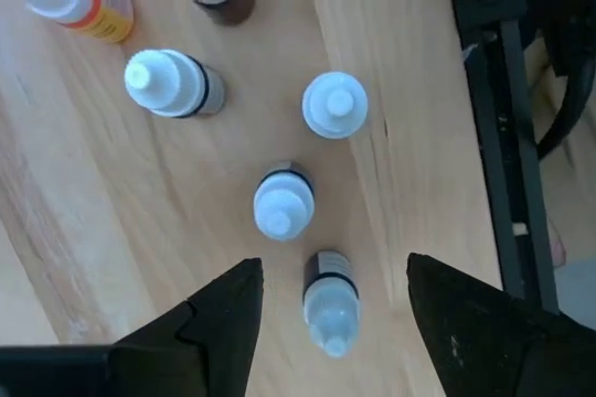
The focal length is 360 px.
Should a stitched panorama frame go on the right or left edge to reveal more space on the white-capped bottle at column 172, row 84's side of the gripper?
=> Left
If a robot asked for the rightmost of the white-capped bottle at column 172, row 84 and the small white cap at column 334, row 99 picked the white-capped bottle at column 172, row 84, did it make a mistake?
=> Yes
